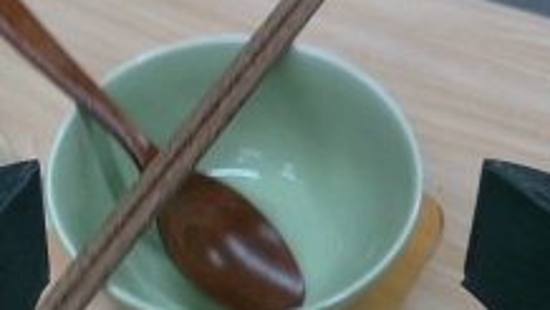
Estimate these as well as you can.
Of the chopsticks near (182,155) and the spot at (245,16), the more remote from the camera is the spot at (245,16).
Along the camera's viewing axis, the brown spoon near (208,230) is 197 millimeters out.
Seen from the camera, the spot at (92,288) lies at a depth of 147 millimeters.
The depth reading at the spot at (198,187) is 204 millimeters.
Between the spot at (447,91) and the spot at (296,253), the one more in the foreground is the spot at (296,253).
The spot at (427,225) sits 244 millimeters from the camera.
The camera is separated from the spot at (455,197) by 258 millimeters.
